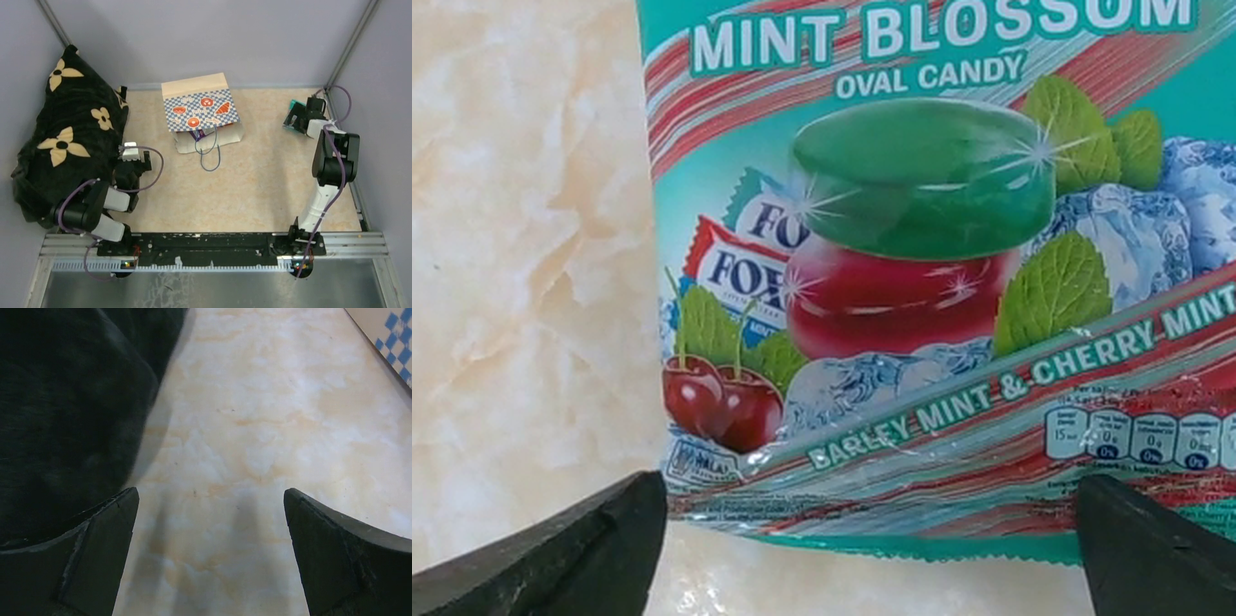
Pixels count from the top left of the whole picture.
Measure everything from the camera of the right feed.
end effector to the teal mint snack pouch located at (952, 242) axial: 2.6 cm
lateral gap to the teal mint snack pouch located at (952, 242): Right by 1.6 cm
